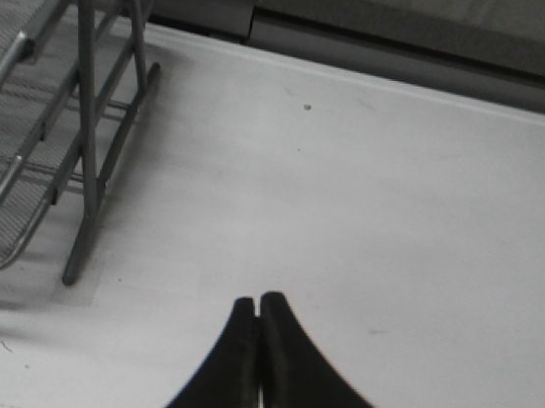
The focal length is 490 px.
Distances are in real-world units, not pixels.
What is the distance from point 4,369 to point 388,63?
521 millimetres

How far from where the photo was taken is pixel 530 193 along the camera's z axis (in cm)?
54.7

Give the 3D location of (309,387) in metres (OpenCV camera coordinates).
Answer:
(0.005, 0.028, 0.074)

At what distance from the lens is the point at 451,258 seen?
18.22 inches

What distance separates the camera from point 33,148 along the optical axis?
0.280 m

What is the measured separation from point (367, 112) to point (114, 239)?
331 millimetres

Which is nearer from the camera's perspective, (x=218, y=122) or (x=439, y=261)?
(x=439, y=261)

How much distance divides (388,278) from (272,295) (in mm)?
342

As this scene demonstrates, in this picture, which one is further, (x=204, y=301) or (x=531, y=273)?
(x=531, y=273)

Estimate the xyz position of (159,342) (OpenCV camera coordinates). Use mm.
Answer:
(-82, 101, 353)

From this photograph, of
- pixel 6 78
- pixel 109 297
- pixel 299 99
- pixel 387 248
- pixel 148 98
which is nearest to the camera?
pixel 6 78

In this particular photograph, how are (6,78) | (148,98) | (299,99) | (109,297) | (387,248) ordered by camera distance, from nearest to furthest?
1. (6,78)
2. (109,297)
3. (387,248)
4. (148,98)
5. (299,99)

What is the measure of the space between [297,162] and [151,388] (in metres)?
0.262

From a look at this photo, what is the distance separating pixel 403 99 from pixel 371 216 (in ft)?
0.668

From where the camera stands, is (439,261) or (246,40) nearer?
(439,261)

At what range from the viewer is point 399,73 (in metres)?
0.624

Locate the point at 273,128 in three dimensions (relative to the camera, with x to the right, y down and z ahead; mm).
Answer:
(1, -81, 527)

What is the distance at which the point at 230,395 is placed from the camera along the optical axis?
72 millimetres

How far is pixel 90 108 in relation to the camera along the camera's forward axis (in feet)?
1.081

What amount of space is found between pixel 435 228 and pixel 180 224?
0.247 m

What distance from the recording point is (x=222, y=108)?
53.0 centimetres

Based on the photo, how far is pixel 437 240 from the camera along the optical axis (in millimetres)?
474

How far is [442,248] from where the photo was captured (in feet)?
1.538
